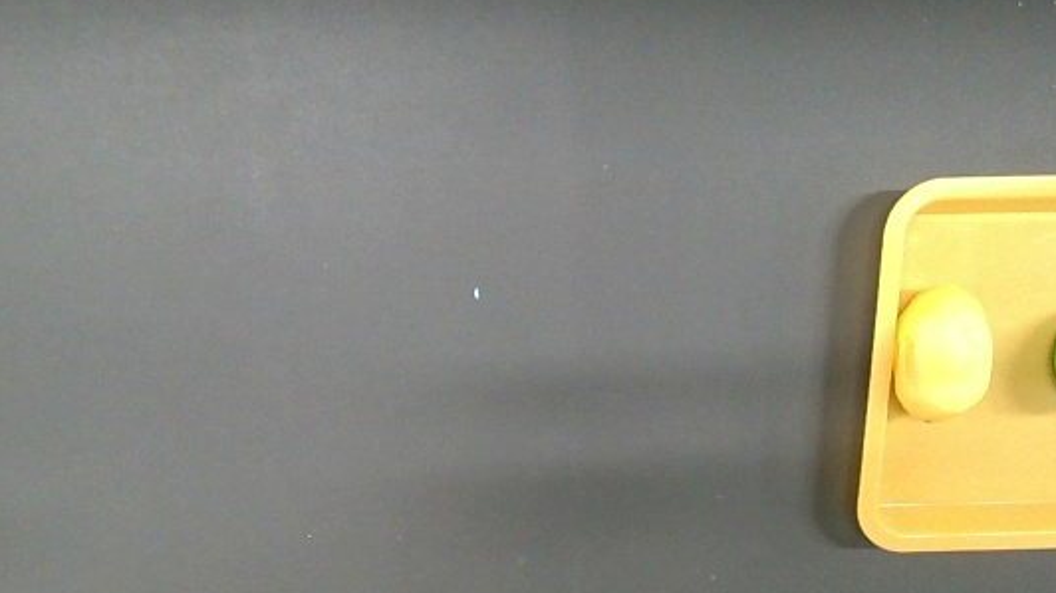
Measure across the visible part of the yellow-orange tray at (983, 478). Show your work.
Real size ≈ 26.5 cm
Opposite edges: (967, 179), (967, 548)
Size in pixels = 548 - 179 = 369 px
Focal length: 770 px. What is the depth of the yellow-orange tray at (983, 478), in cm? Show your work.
Depth = focal length * real size / size in pixels = 770 * 26.5 / 369 = 55.3 cm
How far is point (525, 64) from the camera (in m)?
0.505
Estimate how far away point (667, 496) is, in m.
0.570
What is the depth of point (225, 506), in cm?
57.1
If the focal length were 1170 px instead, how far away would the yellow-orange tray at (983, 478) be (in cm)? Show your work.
Depth = focal length * real size / size in pixels = 1170 * 26.5 / 369 = 84.0 cm
